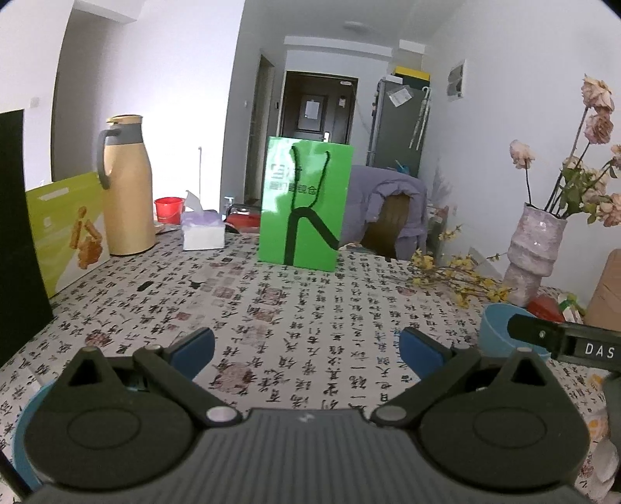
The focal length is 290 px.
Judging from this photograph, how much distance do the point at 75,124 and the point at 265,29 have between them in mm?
2906

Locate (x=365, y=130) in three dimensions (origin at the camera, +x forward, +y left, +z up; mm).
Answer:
(4602, -995, 2196)

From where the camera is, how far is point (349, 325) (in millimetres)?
487

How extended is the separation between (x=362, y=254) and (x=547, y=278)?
0.82m

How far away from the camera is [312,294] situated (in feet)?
1.86

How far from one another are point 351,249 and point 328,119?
14.071ft

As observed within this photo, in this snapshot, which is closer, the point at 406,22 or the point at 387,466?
the point at 387,466

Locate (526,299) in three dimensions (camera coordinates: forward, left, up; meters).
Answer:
(0.590, -0.566, -0.108)

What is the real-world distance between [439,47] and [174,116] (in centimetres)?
302.9

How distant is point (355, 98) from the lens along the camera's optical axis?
4.42m

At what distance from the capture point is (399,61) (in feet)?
10.61

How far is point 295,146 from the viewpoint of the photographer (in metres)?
0.58

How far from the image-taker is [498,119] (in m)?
1.34

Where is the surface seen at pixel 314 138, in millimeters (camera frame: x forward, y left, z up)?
(4846, -123, 2128)

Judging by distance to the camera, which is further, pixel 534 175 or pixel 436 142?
pixel 436 142

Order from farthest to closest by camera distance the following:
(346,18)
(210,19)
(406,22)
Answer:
(346,18) > (406,22) > (210,19)

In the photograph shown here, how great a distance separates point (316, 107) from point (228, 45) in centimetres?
256.3

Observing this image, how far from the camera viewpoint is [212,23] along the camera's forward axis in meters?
2.19

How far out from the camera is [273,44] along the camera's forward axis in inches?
132.68

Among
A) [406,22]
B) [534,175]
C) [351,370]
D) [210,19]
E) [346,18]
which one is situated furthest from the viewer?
[346,18]

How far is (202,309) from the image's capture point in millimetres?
471

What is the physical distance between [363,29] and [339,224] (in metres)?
4.12

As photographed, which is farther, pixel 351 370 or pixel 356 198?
pixel 356 198
